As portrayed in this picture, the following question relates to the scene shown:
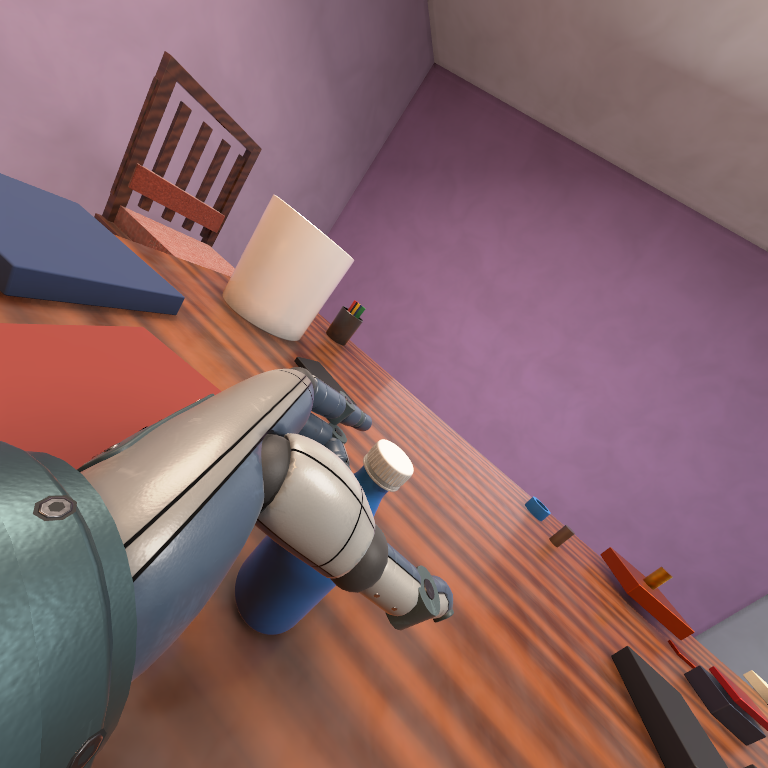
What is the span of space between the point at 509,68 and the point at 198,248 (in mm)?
3293

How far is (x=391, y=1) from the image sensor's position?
2.27 meters

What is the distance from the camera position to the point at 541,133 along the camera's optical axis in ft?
9.07

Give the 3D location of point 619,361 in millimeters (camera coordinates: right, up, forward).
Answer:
(2363, 226, 2718)

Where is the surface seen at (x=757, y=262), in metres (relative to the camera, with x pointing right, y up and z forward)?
(3.268, 1.063, 2.371)

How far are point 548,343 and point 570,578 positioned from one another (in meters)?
2.87

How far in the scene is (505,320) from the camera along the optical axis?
9.829 ft

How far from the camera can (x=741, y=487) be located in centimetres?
251.6

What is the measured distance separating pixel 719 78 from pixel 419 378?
9.750ft

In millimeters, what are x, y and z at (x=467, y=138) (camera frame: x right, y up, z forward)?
(915, 2691, 2970)

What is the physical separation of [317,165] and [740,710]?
3.82 m

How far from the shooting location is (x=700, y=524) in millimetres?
2626

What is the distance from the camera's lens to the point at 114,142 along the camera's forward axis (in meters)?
1.64

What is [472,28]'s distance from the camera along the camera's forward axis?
2436mm

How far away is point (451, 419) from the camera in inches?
127.99

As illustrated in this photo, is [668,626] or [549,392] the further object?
[549,392]

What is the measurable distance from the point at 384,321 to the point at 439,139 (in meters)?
2.10

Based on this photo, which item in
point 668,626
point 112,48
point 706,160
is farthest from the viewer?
point 706,160

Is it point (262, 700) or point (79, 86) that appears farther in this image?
point (79, 86)

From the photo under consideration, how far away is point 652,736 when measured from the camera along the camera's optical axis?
0.985 ft

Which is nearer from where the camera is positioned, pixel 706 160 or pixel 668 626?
pixel 668 626

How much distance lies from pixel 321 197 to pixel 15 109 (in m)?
2.20

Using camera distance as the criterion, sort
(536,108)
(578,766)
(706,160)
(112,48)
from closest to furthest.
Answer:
1. (578,766)
2. (112,48)
3. (706,160)
4. (536,108)
